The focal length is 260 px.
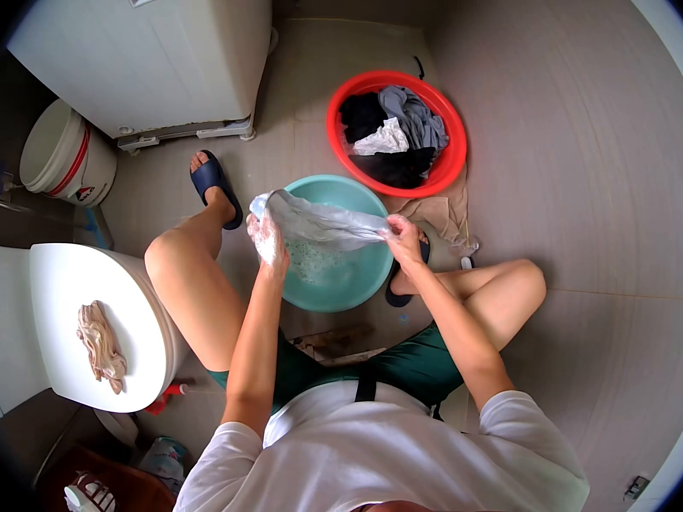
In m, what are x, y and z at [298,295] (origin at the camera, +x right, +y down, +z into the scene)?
(-0.117, 0.106, 0.697)

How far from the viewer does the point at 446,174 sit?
2.521ft

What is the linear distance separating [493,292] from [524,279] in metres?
0.068

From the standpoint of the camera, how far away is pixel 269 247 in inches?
16.00

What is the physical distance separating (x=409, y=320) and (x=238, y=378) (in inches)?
25.50

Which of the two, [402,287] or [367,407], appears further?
[402,287]

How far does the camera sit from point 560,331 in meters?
0.489

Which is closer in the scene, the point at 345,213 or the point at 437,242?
the point at 345,213

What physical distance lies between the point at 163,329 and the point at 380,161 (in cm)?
69.8

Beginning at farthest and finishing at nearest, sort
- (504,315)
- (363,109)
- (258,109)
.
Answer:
1. (258,109)
2. (363,109)
3. (504,315)

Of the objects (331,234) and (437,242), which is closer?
(331,234)

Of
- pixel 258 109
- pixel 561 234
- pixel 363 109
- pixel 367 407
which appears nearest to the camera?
pixel 367 407

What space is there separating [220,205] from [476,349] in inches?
26.72

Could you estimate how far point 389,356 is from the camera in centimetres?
51.9

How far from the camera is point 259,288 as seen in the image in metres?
0.396

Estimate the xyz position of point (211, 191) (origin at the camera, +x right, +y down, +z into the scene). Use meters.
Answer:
(-0.369, -0.179, 0.661)

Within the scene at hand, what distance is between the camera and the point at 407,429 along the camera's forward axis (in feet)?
0.888

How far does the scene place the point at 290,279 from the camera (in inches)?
28.64

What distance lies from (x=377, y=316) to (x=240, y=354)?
525 millimetres

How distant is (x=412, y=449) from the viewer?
0.229 metres

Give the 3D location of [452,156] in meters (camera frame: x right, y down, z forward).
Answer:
(0.365, -0.327, 0.764)

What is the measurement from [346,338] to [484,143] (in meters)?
0.787

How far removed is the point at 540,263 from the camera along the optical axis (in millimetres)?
545
